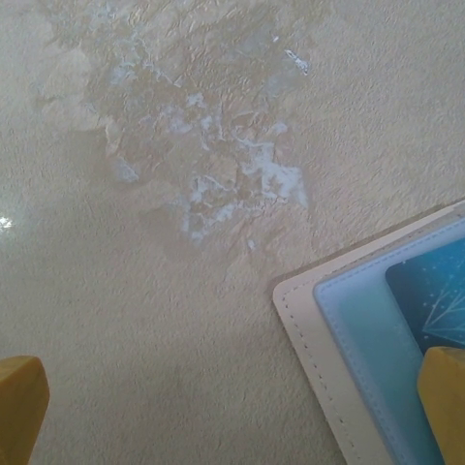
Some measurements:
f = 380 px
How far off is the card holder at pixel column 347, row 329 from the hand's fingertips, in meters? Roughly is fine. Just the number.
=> 0.04
